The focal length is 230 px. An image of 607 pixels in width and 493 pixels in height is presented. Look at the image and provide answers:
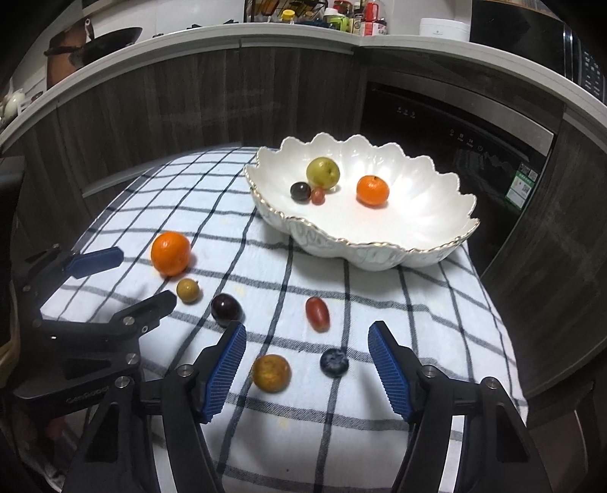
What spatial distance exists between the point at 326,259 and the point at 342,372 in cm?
12.4

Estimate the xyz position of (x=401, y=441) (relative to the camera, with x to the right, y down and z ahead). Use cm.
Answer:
(6.7, 12.7, 11.8)

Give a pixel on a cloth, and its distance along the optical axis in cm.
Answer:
[373, 297], 21.1 cm

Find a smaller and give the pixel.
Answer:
(188,290)

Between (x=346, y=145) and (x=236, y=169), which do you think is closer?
(x=346, y=145)

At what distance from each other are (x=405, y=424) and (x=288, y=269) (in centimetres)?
17.6

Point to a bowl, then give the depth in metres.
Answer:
(354, 222), 0.280 metres

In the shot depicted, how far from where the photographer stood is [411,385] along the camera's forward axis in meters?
0.070

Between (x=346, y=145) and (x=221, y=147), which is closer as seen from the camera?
(x=346, y=145)

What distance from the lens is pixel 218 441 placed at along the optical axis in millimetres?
114

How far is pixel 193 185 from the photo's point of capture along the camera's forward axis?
34.2cm

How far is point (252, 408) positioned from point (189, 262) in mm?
165

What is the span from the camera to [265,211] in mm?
210

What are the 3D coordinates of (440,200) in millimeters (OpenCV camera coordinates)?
(188, -87, 283)

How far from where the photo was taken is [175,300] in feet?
0.487

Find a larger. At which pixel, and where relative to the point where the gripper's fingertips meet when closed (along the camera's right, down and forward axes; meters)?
[271,372], offset (-0.024, 0.035, 0.009)

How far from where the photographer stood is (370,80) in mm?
564

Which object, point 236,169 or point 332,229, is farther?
point 236,169

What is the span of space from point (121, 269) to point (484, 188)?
0.637m

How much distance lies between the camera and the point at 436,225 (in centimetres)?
26.7

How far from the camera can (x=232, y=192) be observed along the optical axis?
1.085 feet
